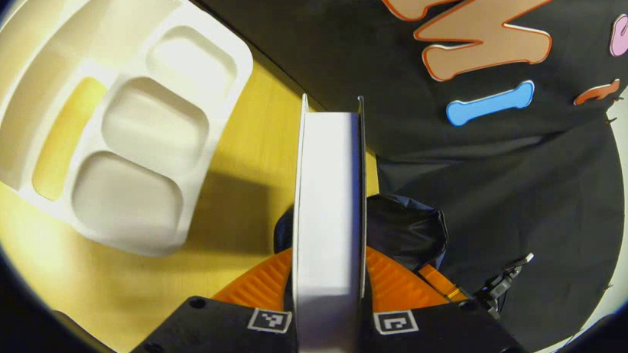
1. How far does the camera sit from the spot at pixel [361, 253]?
3.7 inches
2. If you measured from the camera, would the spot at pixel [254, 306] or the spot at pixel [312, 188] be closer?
The spot at pixel [254, 306]
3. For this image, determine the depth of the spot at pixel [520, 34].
10.4 inches
